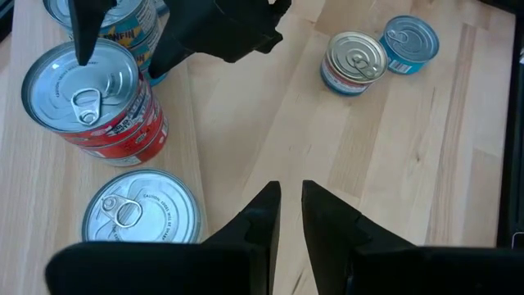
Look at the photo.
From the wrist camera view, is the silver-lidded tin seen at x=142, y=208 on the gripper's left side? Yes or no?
yes
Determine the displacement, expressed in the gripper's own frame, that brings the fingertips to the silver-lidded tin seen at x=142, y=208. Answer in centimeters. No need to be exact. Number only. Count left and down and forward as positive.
[11, 6, 9]
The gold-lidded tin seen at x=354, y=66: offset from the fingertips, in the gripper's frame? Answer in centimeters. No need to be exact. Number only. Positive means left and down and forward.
[-11, -4, 28]
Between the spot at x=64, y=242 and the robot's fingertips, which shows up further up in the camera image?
the robot's fingertips
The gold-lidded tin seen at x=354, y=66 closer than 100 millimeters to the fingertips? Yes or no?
no
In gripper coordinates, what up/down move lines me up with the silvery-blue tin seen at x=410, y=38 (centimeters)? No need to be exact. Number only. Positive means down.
-8
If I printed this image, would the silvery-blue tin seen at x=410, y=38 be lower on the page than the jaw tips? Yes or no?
no
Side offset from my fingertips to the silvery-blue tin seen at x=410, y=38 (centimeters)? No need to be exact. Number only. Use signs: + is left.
-21
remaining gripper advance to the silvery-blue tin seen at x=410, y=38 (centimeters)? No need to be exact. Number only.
33
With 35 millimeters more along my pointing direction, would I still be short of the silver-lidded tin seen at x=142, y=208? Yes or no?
yes
